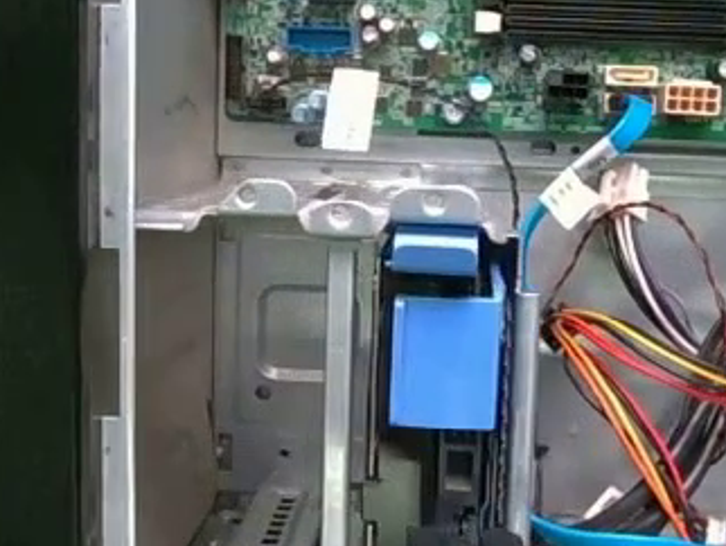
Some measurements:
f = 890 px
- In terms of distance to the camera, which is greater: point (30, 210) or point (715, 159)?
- Farther: point (715, 159)
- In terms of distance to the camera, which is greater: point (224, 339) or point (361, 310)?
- Farther: point (224, 339)
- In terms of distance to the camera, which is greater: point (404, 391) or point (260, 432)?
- Farther: point (260, 432)
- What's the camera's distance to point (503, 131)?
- 307 mm or so.
